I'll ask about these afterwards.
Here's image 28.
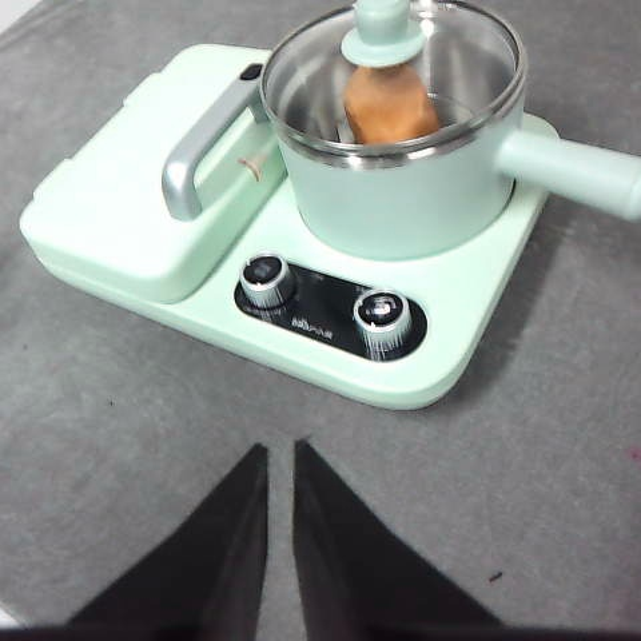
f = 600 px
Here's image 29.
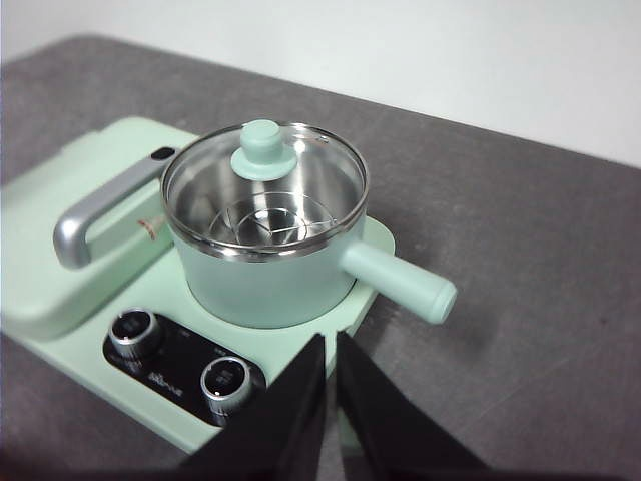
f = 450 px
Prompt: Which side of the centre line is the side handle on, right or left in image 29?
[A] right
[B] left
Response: [B]

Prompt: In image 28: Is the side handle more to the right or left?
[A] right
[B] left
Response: [A]

